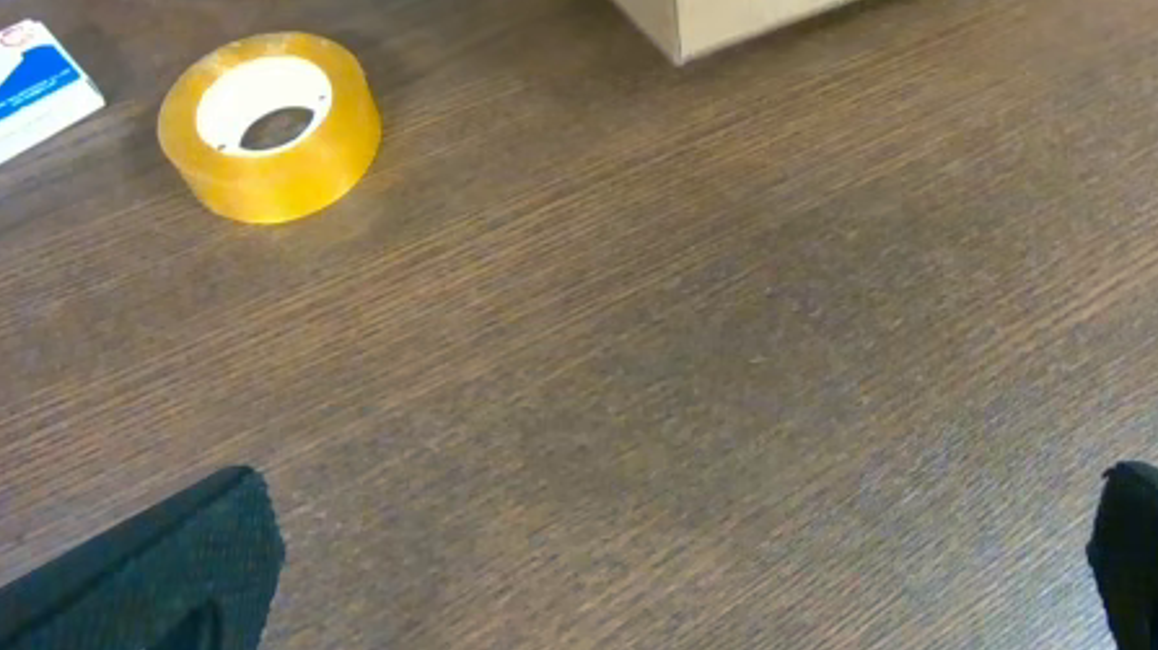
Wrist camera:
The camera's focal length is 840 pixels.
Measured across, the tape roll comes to 0.05 m.
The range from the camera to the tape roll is 0.24 m.
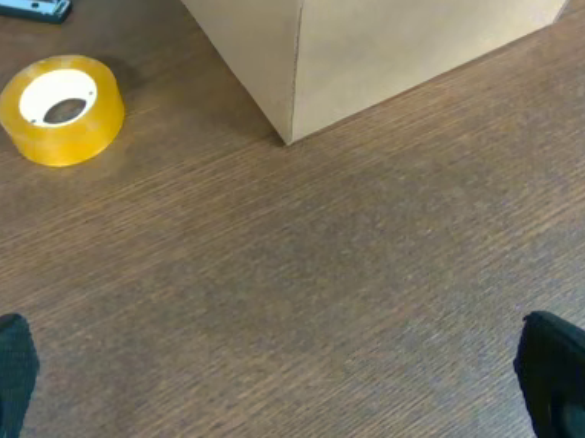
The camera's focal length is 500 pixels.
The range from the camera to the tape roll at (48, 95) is 0.25 m.
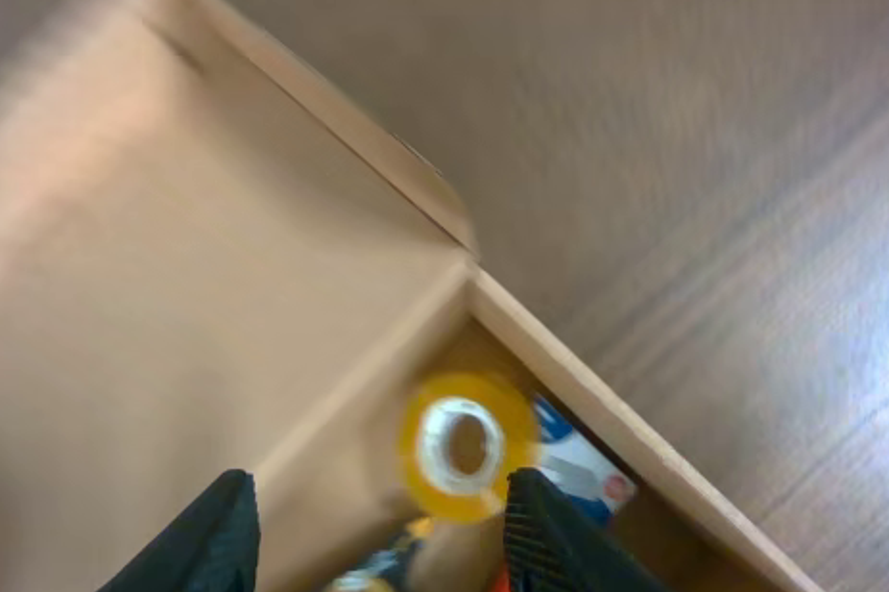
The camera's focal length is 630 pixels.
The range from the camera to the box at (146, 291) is 0.21 m.
